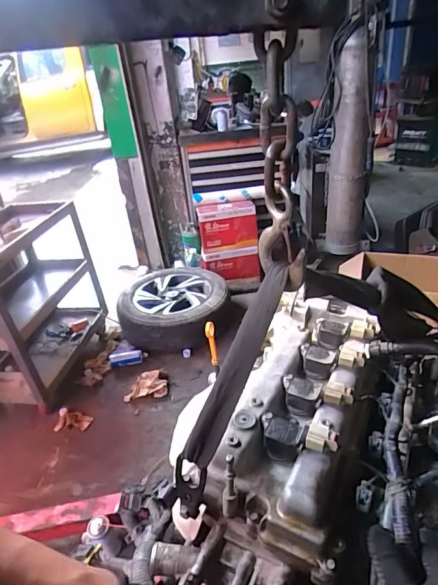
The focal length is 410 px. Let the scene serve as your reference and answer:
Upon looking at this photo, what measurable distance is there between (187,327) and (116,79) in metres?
1.58

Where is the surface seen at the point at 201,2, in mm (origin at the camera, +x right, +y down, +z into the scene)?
(-13, -209, 293)

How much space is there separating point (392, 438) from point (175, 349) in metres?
1.74

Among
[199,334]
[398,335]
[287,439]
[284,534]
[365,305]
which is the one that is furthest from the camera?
[199,334]

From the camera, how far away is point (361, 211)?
2713 mm

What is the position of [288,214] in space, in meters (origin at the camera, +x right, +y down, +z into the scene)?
(0.065, -0.074, 0.384)

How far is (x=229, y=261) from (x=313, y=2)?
2.40 m

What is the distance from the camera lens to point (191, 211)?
107.56 inches

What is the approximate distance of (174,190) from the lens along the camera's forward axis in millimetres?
2759

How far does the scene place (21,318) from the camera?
1.94 meters

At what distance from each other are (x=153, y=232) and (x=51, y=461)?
169.0 cm

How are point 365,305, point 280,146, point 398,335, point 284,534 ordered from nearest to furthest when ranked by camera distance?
1. point 280,146
2. point 284,534
3. point 365,305
4. point 398,335

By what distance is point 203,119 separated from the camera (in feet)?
8.46

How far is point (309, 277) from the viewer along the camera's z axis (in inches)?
18.26

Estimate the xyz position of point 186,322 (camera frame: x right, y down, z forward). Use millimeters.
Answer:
(-171, 154, 2122)

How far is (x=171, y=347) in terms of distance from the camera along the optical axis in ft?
7.06

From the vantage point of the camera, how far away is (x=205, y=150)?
2.51m

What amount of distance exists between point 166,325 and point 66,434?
2.267 ft

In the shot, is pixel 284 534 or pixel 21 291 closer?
pixel 284 534

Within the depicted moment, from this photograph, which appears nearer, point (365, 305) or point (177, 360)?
point (365, 305)

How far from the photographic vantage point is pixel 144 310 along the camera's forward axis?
7.485 feet

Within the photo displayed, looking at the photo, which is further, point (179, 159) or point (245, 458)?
point (179, 159)

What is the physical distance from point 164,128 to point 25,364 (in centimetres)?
158.3
